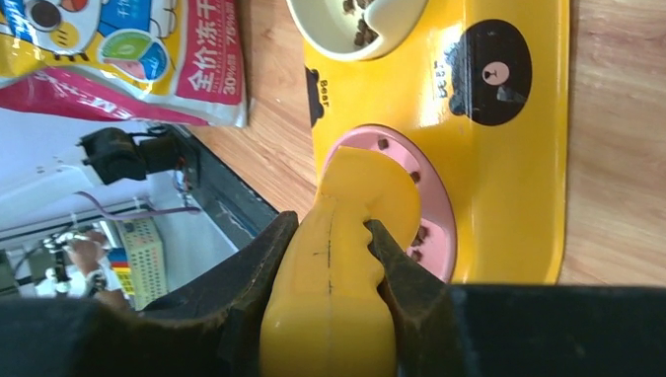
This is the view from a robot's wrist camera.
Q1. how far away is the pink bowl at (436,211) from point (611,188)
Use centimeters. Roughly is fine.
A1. 9 centimeters.

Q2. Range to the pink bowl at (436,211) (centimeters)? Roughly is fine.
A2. 25 centimeters.

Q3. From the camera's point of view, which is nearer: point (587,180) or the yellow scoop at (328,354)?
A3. The yellow scoop at (328,354).

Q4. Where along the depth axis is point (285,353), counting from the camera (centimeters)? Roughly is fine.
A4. 7 centimeters.

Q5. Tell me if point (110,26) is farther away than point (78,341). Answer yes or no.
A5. Yes.

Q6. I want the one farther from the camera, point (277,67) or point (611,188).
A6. Point (277,67).

